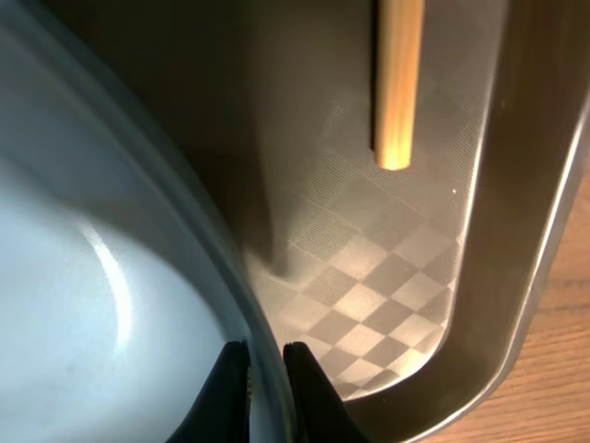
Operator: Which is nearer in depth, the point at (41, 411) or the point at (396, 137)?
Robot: The point at (396, 137).
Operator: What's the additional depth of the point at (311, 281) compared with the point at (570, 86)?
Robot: Approximately 1.1 in.
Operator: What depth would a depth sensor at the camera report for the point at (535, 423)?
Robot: Approximately 7.4 in.
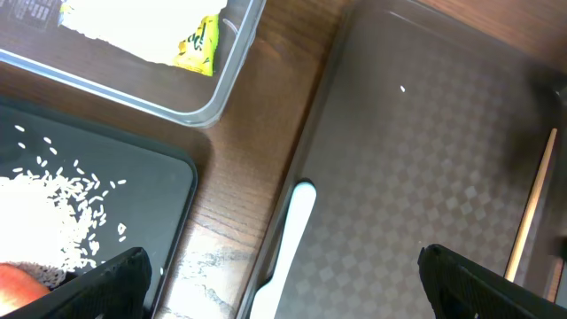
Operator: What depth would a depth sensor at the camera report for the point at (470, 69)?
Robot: Approximately 12.1 in.
